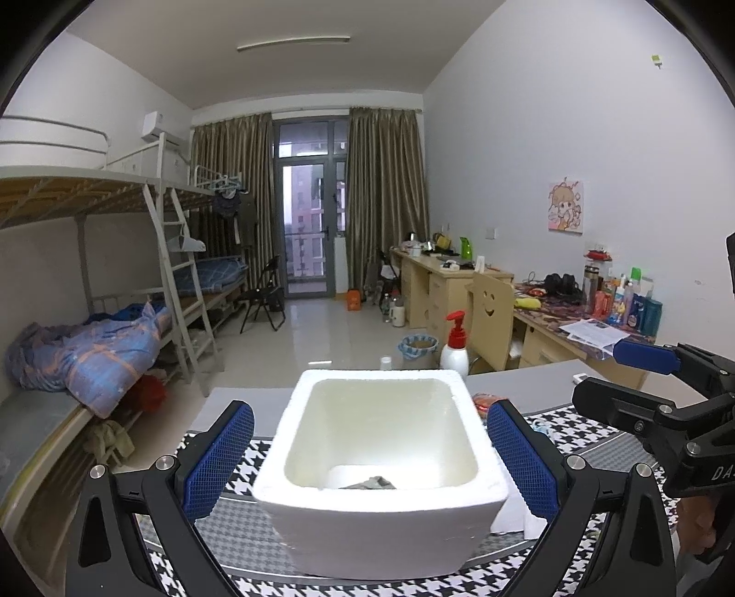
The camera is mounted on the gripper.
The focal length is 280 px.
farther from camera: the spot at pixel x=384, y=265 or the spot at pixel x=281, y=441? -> spot at pixel x=384, y=265
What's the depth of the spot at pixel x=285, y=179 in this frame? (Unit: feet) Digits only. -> 11.6
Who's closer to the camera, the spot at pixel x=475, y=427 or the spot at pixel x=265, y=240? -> spot at pixel x=475, y=427
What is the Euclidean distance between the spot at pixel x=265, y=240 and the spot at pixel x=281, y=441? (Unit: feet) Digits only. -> 12.5
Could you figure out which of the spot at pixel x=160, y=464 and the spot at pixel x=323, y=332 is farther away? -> spot at pixel x=323, y=332
